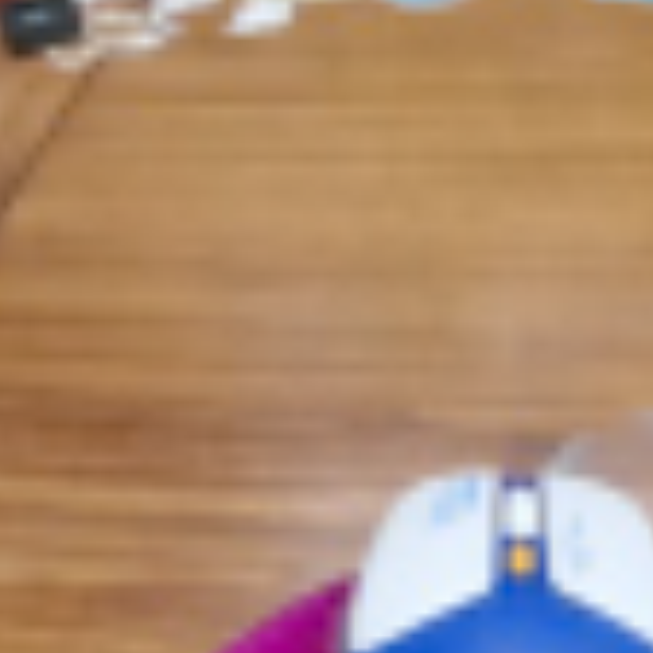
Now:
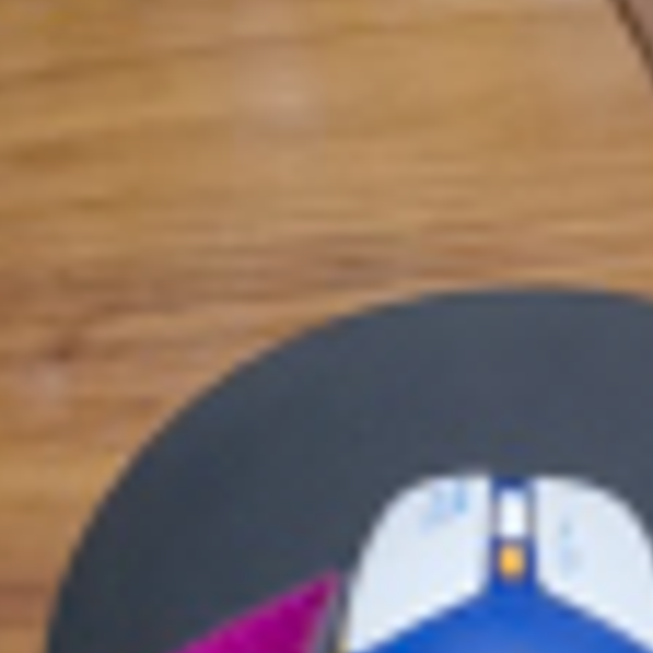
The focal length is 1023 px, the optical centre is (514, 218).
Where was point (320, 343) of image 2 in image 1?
out of view
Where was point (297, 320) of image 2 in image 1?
out of view
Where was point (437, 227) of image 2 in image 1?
out of view
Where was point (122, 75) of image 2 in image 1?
out of view
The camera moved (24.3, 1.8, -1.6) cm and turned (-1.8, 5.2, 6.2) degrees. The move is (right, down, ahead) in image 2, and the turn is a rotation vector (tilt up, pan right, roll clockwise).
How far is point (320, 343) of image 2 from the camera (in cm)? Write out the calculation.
Same point in image 1: out of view, so can't triangulate
Depth by eye ≈ 26.9 cm
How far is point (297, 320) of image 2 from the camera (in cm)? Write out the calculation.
Same point in image 1: out of view, so can't triangulate
Depth by eye ≈ 28.3 cm
